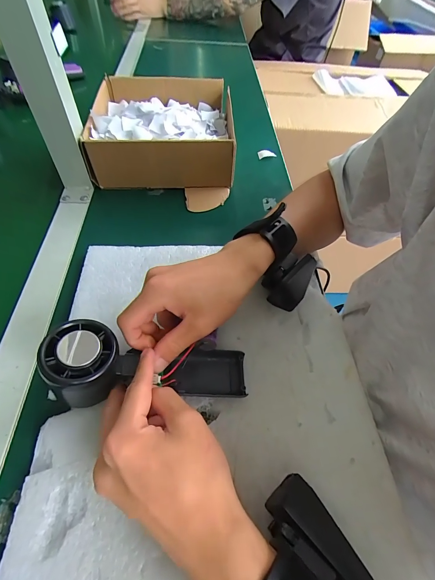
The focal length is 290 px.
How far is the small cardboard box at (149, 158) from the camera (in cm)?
47.0
